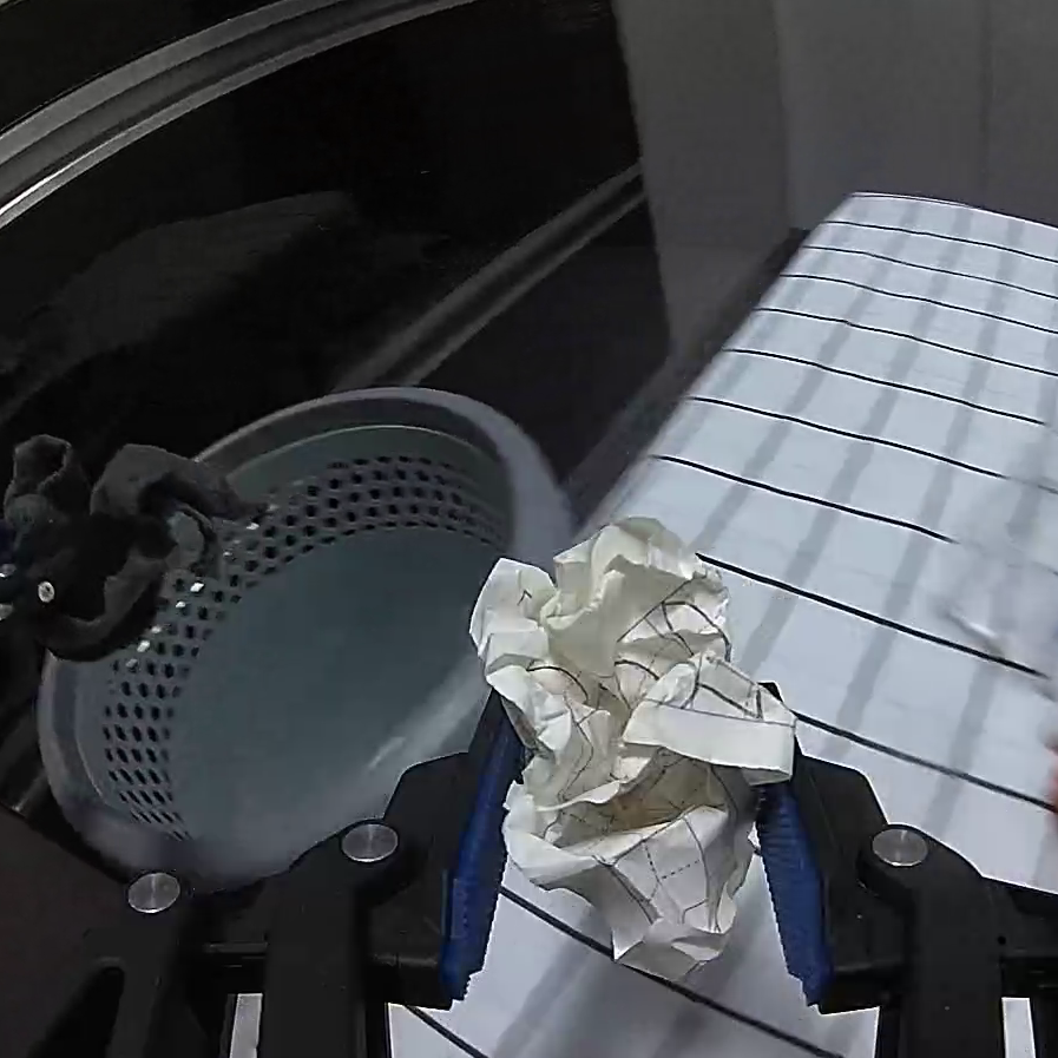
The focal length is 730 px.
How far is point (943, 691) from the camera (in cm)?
22.2
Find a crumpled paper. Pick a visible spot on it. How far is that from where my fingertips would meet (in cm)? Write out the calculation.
Where the fingertips would meet: pixel (638, 741), depth ≈ 12.9 cm
Crumpled paper: pixel (630, 692), depth ≈ 10.0 cm
Forward = object depth - fingertip depth = 10.0 - 12.9 = -2.9 cm
Right of the fingertips ≈ -0.1 cm
Down from the fingertips ≈ -1.5 cm
Straight-line distance = √(forward² + right² + down²) = √((-2.9)² + (-0.1)² + (-1.5)²) = 3.3 cm
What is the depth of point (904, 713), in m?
0.22
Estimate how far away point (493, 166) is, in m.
0.59
